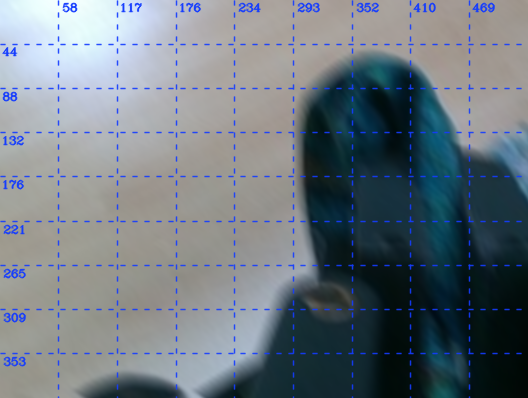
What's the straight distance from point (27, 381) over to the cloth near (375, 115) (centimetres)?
Around 20.6 centimeters.

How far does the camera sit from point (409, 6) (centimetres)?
Around 38.3 centimeters.

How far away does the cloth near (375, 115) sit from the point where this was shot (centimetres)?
Around 10.3 centimeters.

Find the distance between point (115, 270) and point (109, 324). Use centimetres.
Around 2.5 centimeters.

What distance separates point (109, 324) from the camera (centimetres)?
Around 26.9 centimeters.

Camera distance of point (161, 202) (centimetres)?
Around 30.2 centimeters.

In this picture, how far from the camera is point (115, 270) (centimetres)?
Around 28.3 centimeters.

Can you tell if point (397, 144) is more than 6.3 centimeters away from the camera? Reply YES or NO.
YES.

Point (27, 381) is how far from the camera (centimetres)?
Around 25.8 centimeters.

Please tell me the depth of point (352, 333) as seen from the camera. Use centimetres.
Around 6.6 centimeters.

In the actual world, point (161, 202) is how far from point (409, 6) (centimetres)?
Around 20.3 centimeters.

